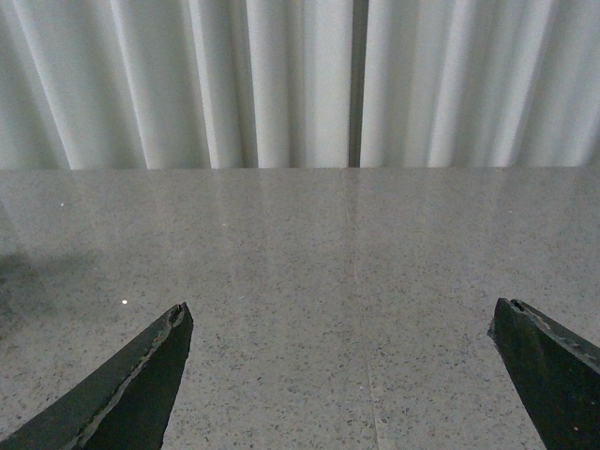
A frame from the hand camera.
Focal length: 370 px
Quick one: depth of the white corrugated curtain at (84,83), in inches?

about 24.3 inches

